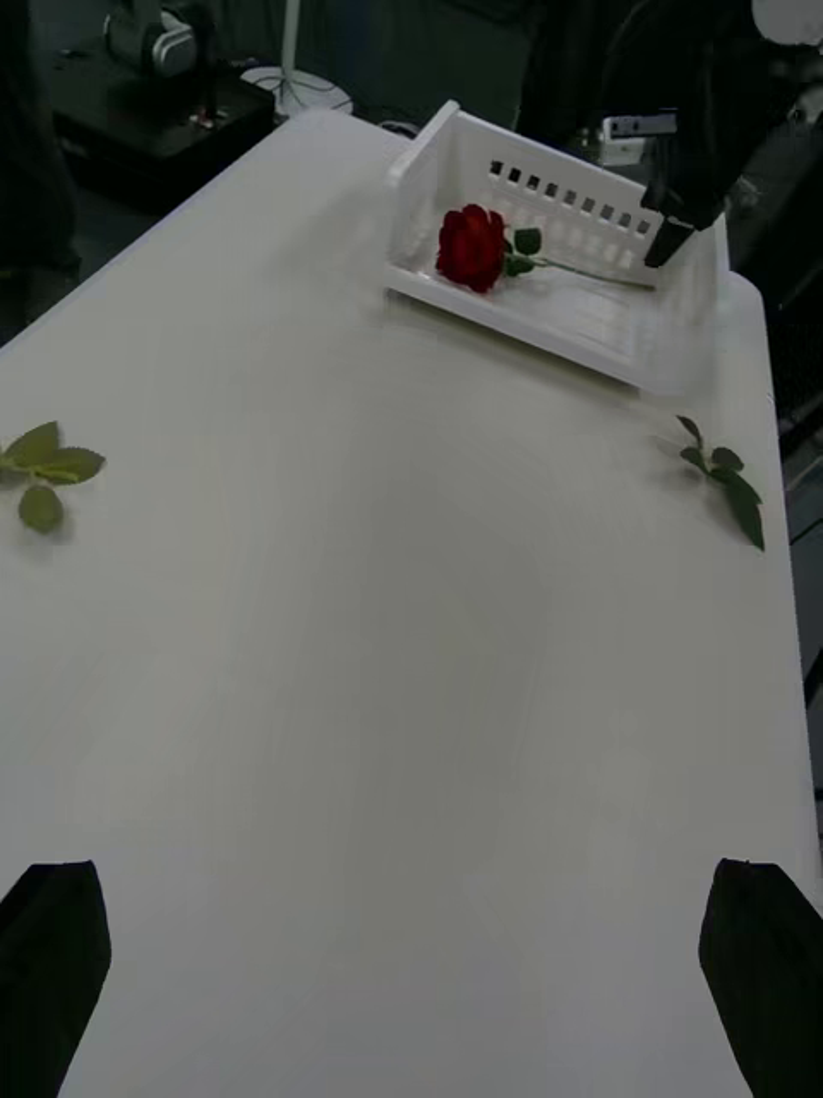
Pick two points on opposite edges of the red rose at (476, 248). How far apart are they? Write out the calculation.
Physical size ≈ 7.1 cm
Edge pixels: (439, 248), (503, 248)
Size in pixels = 503 − 439 = 64 px
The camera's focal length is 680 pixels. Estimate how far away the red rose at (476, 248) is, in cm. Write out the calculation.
Distance = focal length × physical size / size in pixels = 680 × 7.1 / 64 = 75.4 cm
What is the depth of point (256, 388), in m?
0.603
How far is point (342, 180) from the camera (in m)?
0.870
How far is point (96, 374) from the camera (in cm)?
56.6
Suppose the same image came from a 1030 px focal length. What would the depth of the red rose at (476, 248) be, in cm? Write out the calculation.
Distance = focal length × physical size / size in pixels = 1030 × 7.1 / 64 = 114.3 cm
